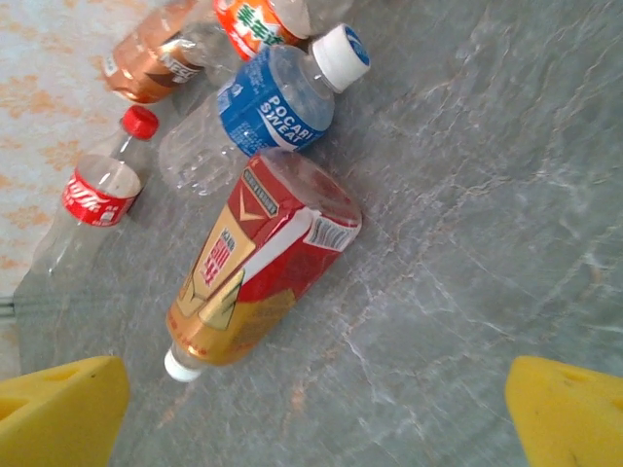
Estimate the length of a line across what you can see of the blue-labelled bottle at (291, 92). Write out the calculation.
True size ≈ 15.9 cm
Edges: (173, 185), (360, 40)
Size in the image = √((360 − 173)² + (185 − 40)²) = 237 px
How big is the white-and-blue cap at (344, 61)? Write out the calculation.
True size ≈ 3.0 cm
Edges: (326, 34), (357, 79)
Size in the image = √((357 − 326)² + (79 − 34)²) = 55 px
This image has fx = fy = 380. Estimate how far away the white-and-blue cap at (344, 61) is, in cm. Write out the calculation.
Depth = focal length × true size ÷ size in the image = 380 × 3.0 ÷ 55 = 20.7 cm
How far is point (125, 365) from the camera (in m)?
0.409
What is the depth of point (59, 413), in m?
0.070
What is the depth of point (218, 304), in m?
0.225
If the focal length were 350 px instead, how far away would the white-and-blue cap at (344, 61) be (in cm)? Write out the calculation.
Depth = focal length × true size ÷ size in the image = 350 × 3.0 ÷ 55 = 19.1 cm
